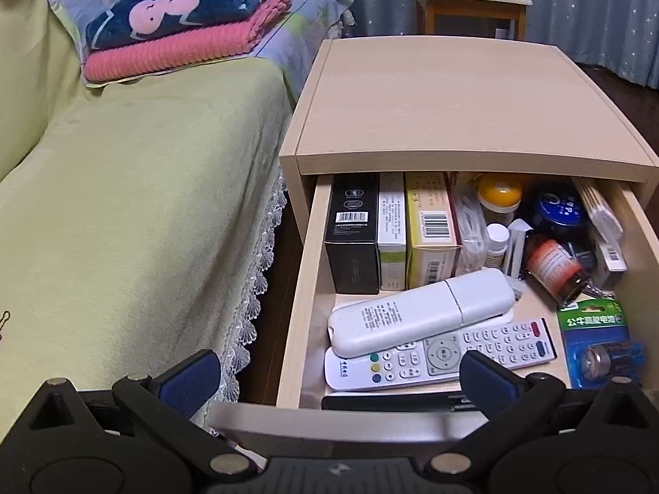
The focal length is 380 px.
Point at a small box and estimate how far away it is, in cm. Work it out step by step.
Pixel: (350, 238)
Opposite edges: (325, 234), (376, 233)
Size in pixels = √((376 − 325)² + (234 − 233)²) = 51 px
Real size ≈ 4.4 cm
Depth = focal length × real size / size in pixels = 380 × 4.4 / 51 = 32.8 cm
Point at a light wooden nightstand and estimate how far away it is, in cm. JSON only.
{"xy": [395, 102], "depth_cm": 36.8}
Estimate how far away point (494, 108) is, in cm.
35.0
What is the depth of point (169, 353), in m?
0.39
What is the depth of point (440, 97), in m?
0.37
